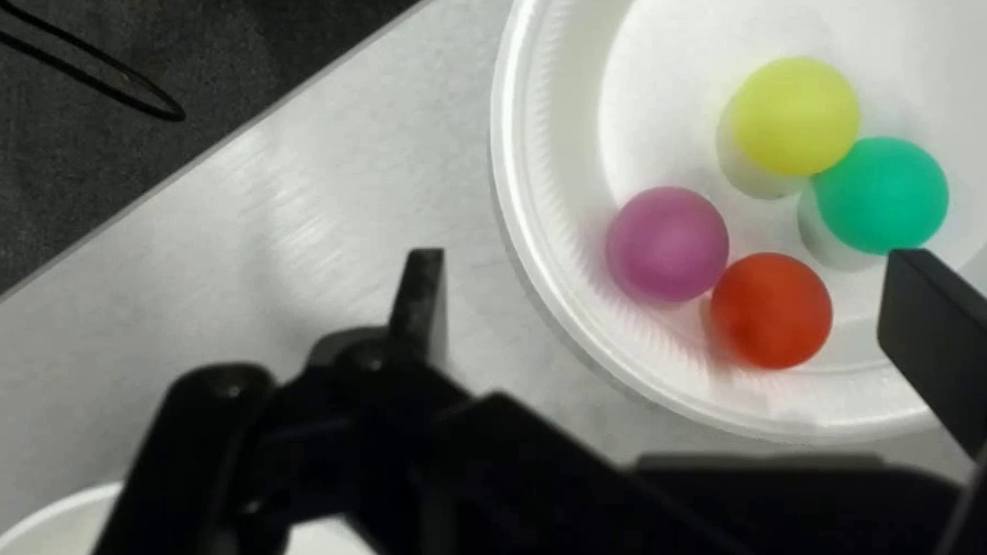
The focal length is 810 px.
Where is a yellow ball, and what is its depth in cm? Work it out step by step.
Position in the image: (796, 101)
Edges: (792, 59), (801, 175)
Span in pixels = sqrt((801 - 792)**2 + (175 - 59)**2) = 116 px
Physical span ~ 3.8 cm
Depth = focal length * physical span / span in pixels = 810 * 3.8 / 116 = 26.5 cm
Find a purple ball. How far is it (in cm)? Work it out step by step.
Position in the image: (664, 248)
Edges: (606, 245), (728, 245)
Span in pixels = 728 - 606 = 122 px
Physical span ~ 4.0 cm
Depth = focal length * physical span / span in pixels = 810 * 4.0 / 122 = 26.6 cm
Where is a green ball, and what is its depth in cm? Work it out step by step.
Position in the image: (880, 193)
Edges: (837, 236), (932, 157)
Span in pixels = sqrt((932 - 837)**2 + (236 - 157)**2) = 124 px
Physical span ~ 3.8 cm
Depth = focal length * physical span / span in pixels = 810 * 3.8 / 124 = 24.8 cm
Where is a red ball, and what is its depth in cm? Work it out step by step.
Position in the image: (772, 311)
Edges: (709, 311), (831, 311)
Span in pixels = 831 - 709 = 122 px
Physical span ~ 3.8 cm
Depth = focal length * physical span / span in pixels = 810 * 3.8 / 122 = 25.2 cm
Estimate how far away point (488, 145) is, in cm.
29.2
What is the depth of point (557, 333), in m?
0.299
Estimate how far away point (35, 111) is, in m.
1.073
